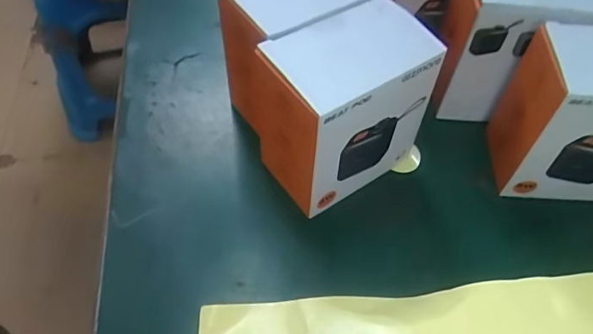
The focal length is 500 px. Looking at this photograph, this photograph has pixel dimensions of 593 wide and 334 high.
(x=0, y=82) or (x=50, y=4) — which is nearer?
(x=50, y=4)

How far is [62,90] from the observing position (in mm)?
1328

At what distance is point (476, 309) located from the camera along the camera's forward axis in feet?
1.014

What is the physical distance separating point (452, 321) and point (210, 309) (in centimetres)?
14.9

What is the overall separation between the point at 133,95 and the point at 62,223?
0.915 m

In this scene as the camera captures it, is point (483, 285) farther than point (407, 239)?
No

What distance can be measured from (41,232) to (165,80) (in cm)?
94.8

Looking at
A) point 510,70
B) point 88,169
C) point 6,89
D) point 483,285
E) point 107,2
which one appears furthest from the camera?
point 6,89

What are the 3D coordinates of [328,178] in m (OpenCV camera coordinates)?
(0.022, 0.008, 0.332)

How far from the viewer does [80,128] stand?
1401 mm

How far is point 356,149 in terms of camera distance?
1.055 feet

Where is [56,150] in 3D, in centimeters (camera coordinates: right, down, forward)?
(-62.5, -4.4, 133.2)

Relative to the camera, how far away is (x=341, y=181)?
34.3cm

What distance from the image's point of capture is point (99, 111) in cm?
132.4

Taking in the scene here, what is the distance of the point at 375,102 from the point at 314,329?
0.142 metres

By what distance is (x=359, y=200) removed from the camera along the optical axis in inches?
14.87

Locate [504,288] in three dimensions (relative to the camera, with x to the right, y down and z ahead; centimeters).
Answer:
(13.6, 7.9, 32.1)

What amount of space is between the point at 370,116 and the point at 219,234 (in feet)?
0.516

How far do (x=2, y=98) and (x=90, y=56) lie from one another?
0.906 ft

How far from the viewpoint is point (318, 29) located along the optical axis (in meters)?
0.312

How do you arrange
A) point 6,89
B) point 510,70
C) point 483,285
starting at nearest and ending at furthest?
point 483,285 < point 510,70 < point 6,89

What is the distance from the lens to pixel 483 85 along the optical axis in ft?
1.253

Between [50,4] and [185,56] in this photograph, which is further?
[50,4]
